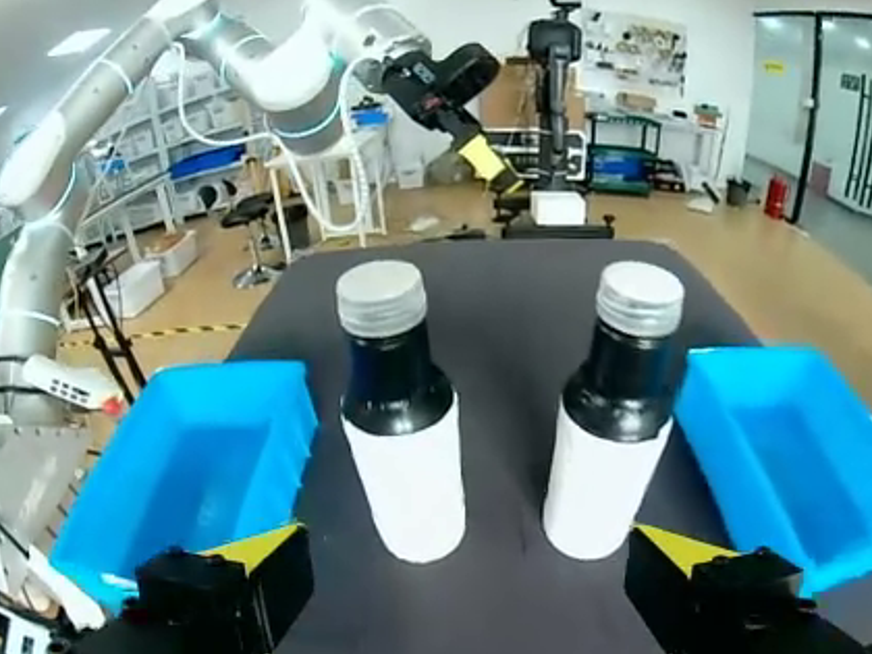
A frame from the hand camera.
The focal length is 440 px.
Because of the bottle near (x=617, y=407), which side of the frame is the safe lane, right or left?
left

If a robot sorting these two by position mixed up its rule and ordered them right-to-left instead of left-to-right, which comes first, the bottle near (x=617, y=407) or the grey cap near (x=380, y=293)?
the bottle

